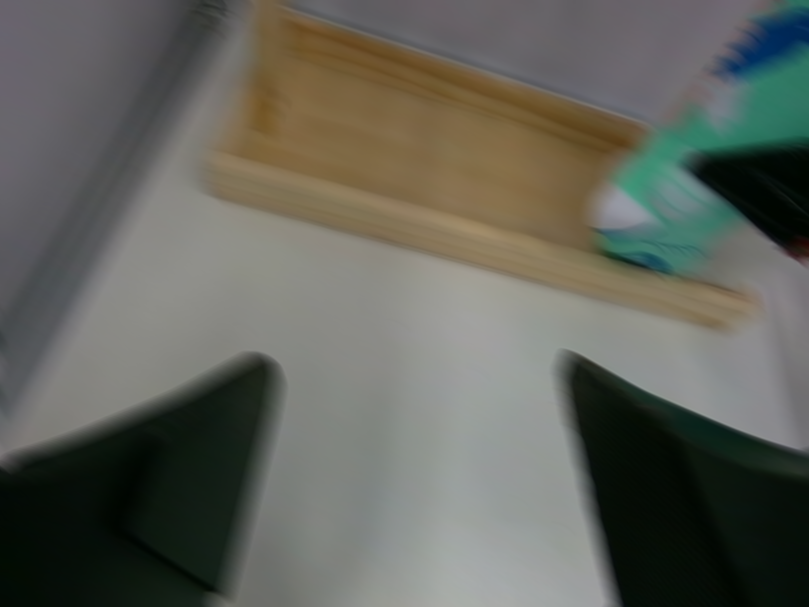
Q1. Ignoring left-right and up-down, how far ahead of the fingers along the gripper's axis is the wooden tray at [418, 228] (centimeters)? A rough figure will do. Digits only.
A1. 28

